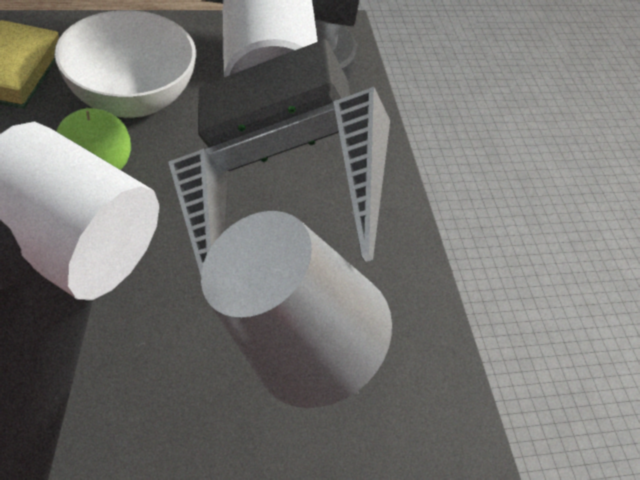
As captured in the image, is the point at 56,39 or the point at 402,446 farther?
the point at 56,39

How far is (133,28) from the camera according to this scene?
32.02 inches

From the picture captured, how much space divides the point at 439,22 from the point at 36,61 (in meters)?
1.80

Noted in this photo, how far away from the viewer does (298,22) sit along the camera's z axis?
51.1cm

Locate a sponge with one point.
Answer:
(24, 61)

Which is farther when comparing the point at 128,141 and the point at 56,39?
the point at 56,39

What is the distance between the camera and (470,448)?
1.966 ft

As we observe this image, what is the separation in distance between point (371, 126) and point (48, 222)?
0.646ft

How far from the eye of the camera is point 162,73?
0.82m

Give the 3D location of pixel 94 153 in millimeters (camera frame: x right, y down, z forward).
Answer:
(-201, -77, 683)

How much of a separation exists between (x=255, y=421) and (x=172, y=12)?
528mm

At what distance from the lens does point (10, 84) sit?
75.5 centimetres

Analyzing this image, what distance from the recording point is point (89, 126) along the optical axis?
684mm

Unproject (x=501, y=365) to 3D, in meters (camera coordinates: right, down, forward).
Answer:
(0.385, 0.266, 1.626)

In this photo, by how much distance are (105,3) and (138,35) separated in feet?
1.63

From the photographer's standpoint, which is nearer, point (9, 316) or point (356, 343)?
point (9, 316)

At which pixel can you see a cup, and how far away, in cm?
[296,310], 36.6 cm

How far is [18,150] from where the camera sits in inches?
12.98

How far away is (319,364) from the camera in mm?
393
